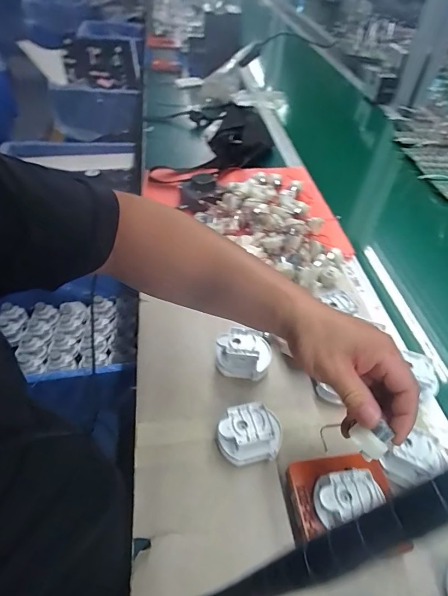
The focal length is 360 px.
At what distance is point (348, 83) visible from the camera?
63.00 inches

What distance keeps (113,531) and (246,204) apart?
0.538 m

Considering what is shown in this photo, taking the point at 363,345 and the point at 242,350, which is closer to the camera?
the point at 363,345

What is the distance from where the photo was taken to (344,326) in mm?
297

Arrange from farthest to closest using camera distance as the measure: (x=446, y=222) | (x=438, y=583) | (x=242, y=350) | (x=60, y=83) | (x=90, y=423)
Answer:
(x=60, y=83) → (x=446, y=222) → (x=90, y=423) → (x=242, y=350) → (x=438, y=583)

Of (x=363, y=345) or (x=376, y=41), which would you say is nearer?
(x=363, y=345)

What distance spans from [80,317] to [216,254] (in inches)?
29.64

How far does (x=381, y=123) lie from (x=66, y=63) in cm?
143.8

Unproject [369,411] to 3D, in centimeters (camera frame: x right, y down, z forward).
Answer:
(11.7, 9.1, 27.3)

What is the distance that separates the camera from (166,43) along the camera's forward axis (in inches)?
57.53

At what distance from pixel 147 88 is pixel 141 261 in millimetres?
1088

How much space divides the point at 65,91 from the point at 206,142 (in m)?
1.156

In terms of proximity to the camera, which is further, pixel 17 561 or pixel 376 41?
pixel 376 41

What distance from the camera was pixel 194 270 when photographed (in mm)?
364

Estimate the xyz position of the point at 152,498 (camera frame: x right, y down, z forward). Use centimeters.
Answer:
(-7.4, 20.7, 34.9)

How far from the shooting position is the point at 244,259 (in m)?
0.347

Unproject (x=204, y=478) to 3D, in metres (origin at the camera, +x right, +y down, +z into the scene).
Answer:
(-0.021, 0.197, 0.369)

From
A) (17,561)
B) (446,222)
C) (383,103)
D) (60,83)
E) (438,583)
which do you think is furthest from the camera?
(60,83)

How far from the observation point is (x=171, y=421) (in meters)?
0.417

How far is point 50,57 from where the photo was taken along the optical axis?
189.3cm

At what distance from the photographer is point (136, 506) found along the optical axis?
342 millimetres

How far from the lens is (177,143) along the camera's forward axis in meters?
1.036

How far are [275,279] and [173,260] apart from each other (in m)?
0.108
